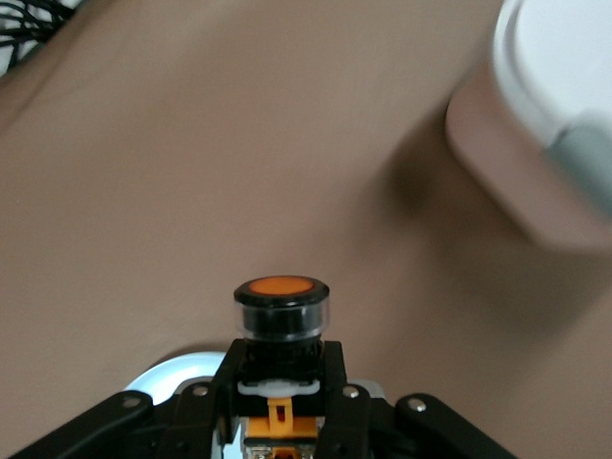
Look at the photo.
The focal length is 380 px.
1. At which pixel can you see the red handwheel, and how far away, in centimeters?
I can't see the red handwheel here.
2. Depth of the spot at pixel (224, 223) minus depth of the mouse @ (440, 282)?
I can't answer that: there isn't a mouse in the photo.
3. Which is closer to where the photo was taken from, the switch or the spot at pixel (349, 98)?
I'd say the switch.
